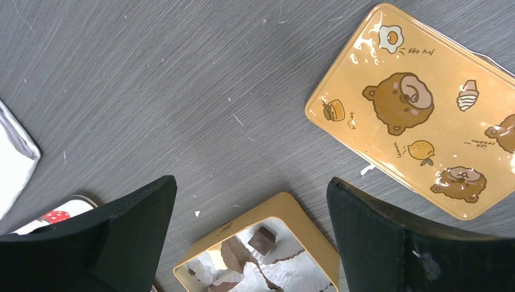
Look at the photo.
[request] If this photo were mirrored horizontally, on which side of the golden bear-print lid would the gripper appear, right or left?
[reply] Right.
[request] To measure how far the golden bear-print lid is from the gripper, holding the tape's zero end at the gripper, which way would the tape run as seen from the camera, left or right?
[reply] Right.
